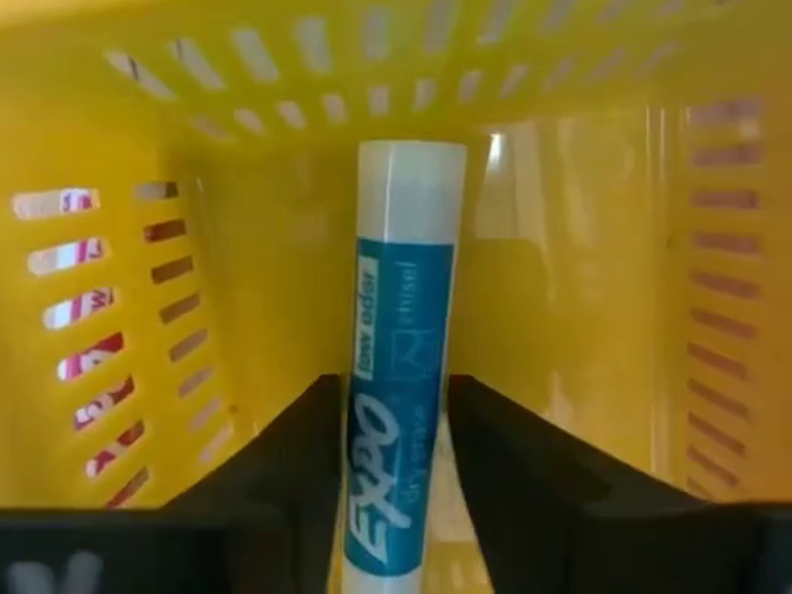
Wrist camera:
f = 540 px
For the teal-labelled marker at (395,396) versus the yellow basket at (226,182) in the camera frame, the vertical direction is down.
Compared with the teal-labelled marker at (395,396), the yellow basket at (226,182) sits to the left in the photo.
